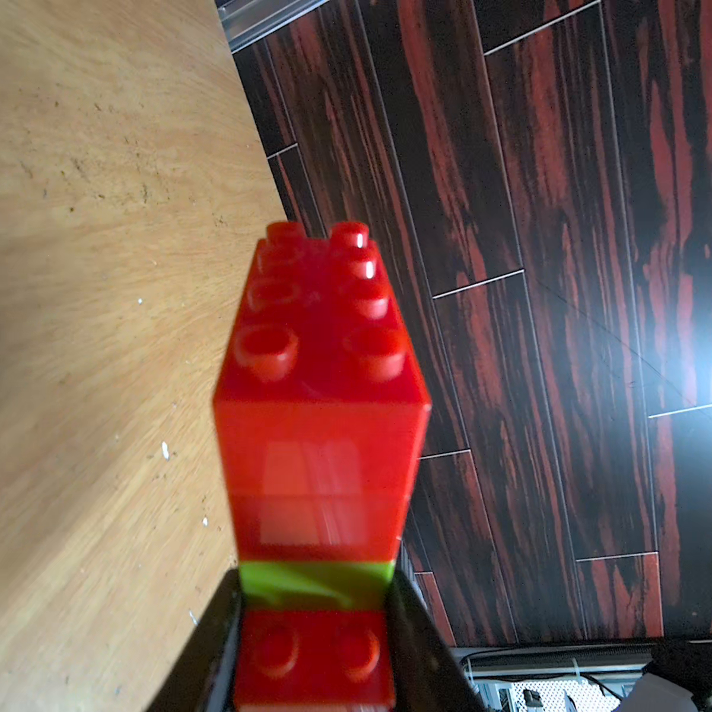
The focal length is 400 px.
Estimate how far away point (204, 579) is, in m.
0.21
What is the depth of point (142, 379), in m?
0.20
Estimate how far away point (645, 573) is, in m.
0.59
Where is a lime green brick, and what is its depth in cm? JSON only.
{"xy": [279, 584], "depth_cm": 7.9}
